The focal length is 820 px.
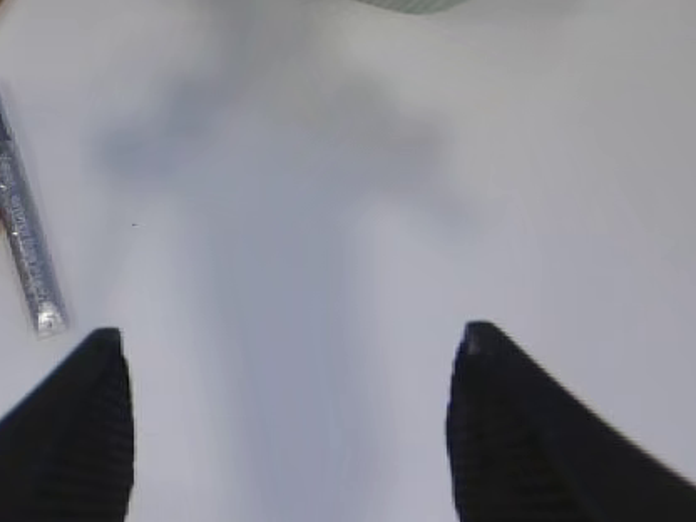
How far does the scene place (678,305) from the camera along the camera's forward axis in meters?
0.46

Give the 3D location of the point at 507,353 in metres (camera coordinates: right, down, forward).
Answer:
(0.021, 0.012, 0.110)

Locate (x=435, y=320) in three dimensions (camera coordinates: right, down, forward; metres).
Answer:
(0.045, 0.030, 0.433)

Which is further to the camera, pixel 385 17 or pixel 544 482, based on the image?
pixel 385 17

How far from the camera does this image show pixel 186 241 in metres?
0.41

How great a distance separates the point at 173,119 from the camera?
0.42m

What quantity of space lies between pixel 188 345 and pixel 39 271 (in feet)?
0.26

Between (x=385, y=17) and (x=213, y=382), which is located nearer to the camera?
(x=213, y=382)

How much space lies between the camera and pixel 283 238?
42.2 cm

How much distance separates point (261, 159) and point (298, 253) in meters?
0.05

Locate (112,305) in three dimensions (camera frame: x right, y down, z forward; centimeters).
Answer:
(-11.6, 2.2, 40.3)

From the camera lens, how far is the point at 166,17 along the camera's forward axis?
0.42m

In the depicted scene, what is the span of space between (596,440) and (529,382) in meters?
0.01

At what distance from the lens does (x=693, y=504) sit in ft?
0.26

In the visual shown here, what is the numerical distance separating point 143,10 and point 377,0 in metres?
0.12

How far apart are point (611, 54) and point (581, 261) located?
0.12m

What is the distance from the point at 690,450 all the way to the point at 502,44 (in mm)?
235

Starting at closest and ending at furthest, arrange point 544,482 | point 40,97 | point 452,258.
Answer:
point 544,482 → point 40,97 → point 452,258

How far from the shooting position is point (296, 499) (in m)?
0.41

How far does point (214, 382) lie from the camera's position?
1.342 feet

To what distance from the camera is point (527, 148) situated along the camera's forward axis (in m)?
0.45

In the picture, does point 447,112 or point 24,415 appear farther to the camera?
point 447,112

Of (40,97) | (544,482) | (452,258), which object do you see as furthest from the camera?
(452,258)
